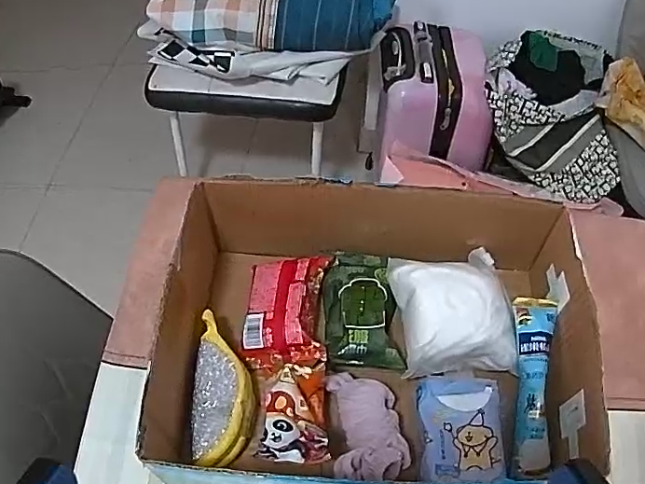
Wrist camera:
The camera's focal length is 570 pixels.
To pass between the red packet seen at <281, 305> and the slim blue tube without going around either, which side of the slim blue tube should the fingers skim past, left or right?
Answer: left
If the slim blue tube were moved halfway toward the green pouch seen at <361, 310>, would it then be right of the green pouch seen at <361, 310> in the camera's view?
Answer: yes
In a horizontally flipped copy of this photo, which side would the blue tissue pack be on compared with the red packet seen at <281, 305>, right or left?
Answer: left
